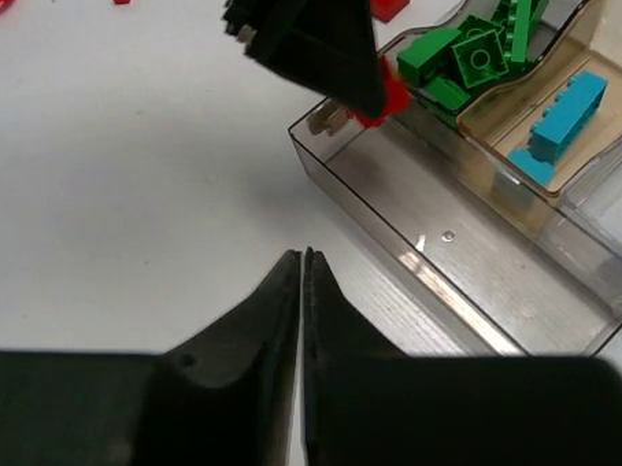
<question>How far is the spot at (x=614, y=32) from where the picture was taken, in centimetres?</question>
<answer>About 38.0 cm.</answer>
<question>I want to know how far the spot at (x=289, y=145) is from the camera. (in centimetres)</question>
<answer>About 43.1 cm.</answer>
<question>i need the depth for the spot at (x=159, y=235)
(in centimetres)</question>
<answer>About 42.3 cm.</answer>
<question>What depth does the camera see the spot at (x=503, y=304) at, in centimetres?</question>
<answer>About 35.3 cm.</answer>
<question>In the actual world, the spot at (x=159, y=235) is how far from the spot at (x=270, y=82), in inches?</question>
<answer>About 6.3 in.</answer>
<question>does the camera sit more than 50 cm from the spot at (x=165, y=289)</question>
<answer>No.</answer>
